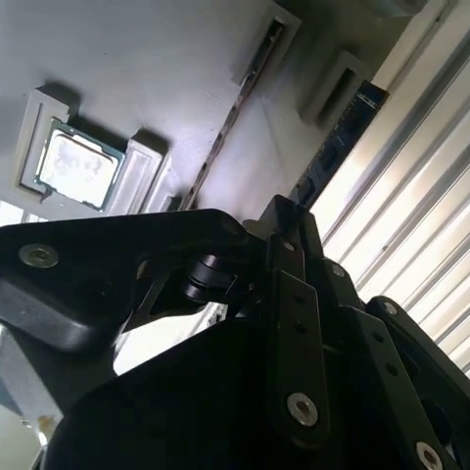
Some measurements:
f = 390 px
**Question:** If you measured the ram @ x=341, y=133 with a tape, what would you get along its longest side (inches)?
**Answer:** roughly 2.0 inches

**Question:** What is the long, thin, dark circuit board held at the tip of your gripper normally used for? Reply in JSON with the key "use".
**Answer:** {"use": "serving as a computer's working memory"}

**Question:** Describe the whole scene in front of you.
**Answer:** Your black gripper, with silver screws at its joints, fills much of the lower part of the view and reaches over a grey surface. Grey holders sit on the surface, one of them with a shiny square chip in it, and a thin dark board is at the gripper's tip. On the right is a bright, pale area crossed by slanted grey stripes.

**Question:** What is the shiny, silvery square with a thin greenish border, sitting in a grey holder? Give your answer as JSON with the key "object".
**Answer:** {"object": "computer processor (CPU)"}

